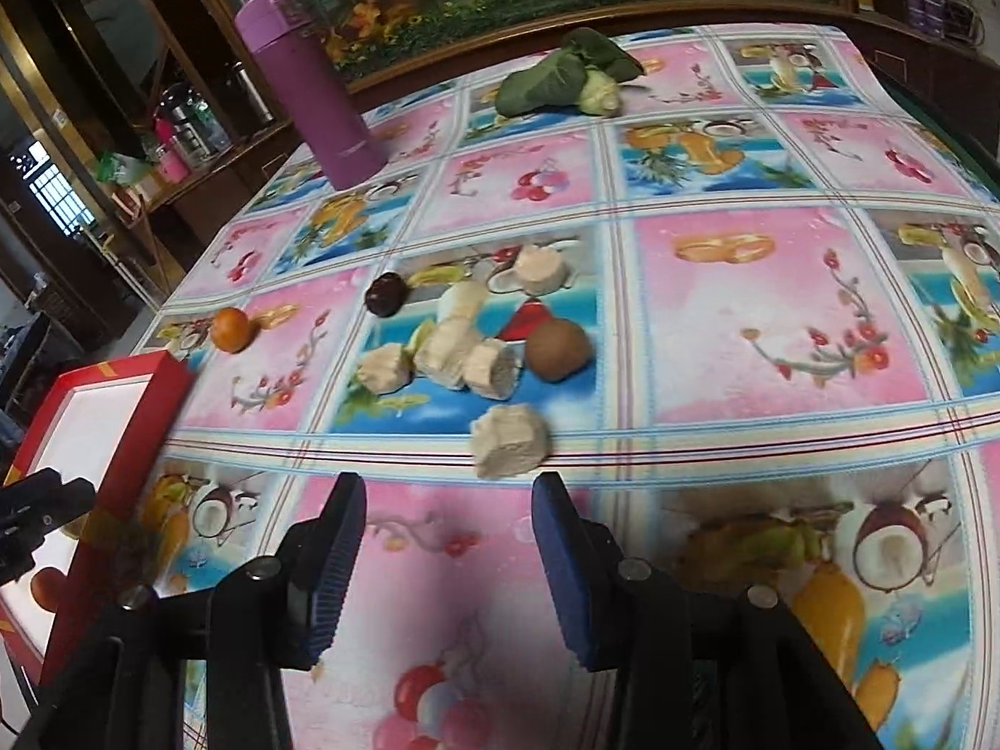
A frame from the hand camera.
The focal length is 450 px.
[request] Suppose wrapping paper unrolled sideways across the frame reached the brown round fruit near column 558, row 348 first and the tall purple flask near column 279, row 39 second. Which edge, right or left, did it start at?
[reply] right
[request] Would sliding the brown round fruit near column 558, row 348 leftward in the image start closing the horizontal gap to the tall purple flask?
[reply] yes
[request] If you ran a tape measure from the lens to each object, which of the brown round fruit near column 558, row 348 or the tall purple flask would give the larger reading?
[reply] the tall purple flask
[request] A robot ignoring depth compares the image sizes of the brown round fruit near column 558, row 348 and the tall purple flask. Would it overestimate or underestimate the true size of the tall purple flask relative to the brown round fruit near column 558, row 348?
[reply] underestimate
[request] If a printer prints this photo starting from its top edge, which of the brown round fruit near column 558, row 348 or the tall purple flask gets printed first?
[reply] the tall purple flask
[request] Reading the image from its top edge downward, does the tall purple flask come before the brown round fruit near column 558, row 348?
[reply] yes
